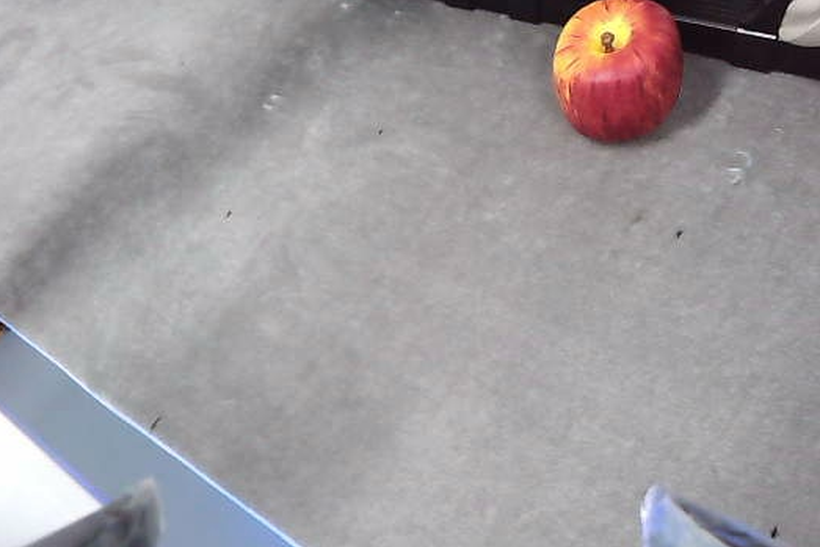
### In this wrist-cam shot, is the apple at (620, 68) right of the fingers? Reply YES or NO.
YES

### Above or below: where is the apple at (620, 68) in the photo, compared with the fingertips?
The apple at (620, 68) appears above the fingertips in the photo.

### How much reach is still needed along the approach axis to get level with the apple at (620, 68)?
About 0.285 m, forward only.

